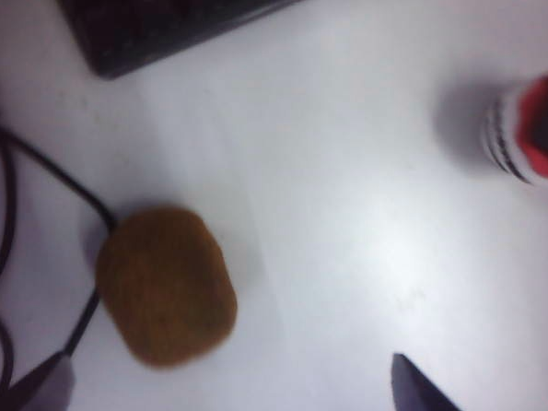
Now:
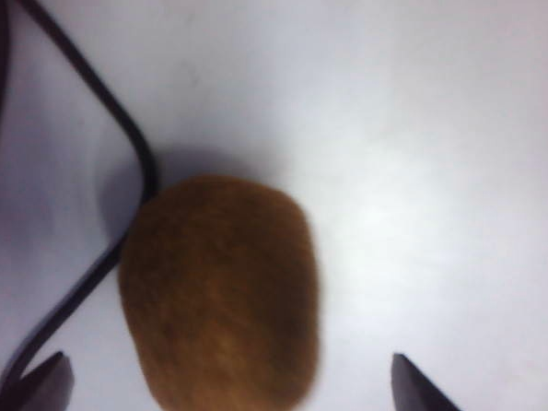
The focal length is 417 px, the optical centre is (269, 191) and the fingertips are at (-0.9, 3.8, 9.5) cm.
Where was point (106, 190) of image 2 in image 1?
[87, 245]
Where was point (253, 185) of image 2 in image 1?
[170, 211]
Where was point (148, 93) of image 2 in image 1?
[101, 176]
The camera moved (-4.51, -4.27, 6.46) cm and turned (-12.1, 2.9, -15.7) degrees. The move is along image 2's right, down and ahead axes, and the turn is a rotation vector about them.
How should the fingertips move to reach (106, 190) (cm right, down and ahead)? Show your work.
In image 1: (87, 245)
Lens distortion: small
With the camera's turn undone = (87, 245) rotated by (12.1, -2.9, 15.7) degrees = (64, 102)
Disparity in y = 102 - 190 = -88 px
Pixels from centre = 102 - 191 = -89 px
Depth = (focal length × move down - pixels from centre × move ahead) / disparity = (417 × (-4.27) - (-89) × 6.46) / (-88) = (-1780.59 - (-574.94)) / (-88) = -1205.65 / (-88) = 13.7 cm
Right of the camera = (x - centre x) × depth / focal length = (106 - 269) × 13.7 / 417 = -5.4 cm
Down from the camera = (y - centre y) × depth / focal length = (190 - 191) × 13.7 / 417 = 0.0 cm
Offset = (right, down, depth) - fingertips = (-5.4, 0.0, 13.7) - (-0.9, 3.8, 9.5) = (-4.5, -3.8, 4.2) cm
Between the fingers? no
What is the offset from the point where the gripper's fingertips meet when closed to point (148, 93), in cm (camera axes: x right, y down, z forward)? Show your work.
In image 1: (101, 176)
Lens distortion: small
With the camera's turn undone = (101, 176) rotated by (12.1, -2.9, 15.7) degrees = (92, 34)
Disparity in y = 34 - 93 = -59 px
Pixels from centre = 34 - 191 = -157 px
Depth = (focal length × move down - pixels from centre × move ahead) / disparity = (417 × (-4.27) - (-157) × 6.46) / (-59) = (-1780.59 - (-1014.22)) / (-59) = -766.37 / (-59) = 13.0 cm
Right of the camera = (x - centre x) × depth / focal length = (148 - 269) × 13.0 / 417 = -3.8 cm
Down from the camera = (y - centre y) × depth / focal length = (93 - 191) × 13.0 / 417 = -3.1 cm
Offset = (right, down, depth) - fingertips = (-3.8, -3.1, 13.0) - (-0.9, 3.8, 9.5) = (-2.9, -6.9, 3.5) cm
Between the fingers? no
